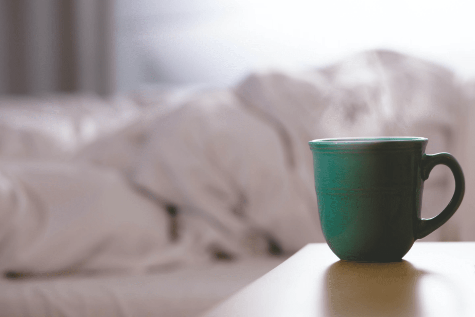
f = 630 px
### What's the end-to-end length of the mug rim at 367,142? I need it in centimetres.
About 9.3 centimetres.

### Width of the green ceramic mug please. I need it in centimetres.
About 11.3 centimetres.

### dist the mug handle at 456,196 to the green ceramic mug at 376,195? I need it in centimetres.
About 7.1 centimetres.

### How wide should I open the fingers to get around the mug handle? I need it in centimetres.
About 3.6 centimetres.

